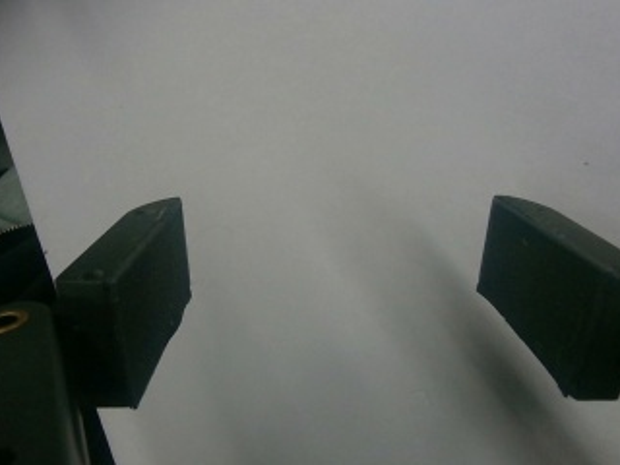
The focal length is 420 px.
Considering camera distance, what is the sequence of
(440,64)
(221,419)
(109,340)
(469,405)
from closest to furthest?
(109,340) < (469,405) < (221,419) < (440,64)

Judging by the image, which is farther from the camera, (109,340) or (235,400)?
(235,400)

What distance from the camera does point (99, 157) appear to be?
20.7 cm

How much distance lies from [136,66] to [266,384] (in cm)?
18.1

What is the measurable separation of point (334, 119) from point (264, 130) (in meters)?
0.030

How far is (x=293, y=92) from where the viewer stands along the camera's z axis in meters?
0.179

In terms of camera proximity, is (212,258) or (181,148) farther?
(181,148)

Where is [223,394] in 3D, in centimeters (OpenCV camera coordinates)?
(-2.9, 5.5, 14.1)

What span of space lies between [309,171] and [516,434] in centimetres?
10.7

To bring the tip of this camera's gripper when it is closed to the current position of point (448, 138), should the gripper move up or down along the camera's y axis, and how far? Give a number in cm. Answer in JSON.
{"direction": "up", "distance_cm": 4.1}

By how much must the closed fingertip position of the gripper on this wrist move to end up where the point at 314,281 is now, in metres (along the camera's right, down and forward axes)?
(-0.006, 0.008, 0.032)

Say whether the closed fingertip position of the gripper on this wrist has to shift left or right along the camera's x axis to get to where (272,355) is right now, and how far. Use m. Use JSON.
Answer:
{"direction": "left", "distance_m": 0.020}

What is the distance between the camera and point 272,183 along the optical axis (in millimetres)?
166

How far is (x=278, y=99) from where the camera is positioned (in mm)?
180

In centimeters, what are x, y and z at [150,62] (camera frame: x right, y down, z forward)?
(-8.5, -9.0, 22.0)

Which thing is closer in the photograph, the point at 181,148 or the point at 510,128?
the point at 510,128

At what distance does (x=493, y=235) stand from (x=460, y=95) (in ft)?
0.235

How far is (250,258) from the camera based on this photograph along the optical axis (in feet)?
0.514

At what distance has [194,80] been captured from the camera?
20.3 centimetres

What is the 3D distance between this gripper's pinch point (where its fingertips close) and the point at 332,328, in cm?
3.3

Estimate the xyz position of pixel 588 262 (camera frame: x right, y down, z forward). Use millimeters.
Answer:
(49, 5, 74)

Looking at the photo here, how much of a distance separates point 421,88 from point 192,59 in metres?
0.117

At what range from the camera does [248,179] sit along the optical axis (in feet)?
0.558

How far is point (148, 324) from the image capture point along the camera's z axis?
3.18 inches

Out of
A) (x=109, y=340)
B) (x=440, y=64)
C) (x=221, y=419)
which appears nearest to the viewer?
(x=109, y=340)

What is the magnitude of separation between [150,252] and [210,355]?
7.7 centimetres

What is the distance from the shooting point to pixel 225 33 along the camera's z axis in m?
0.207
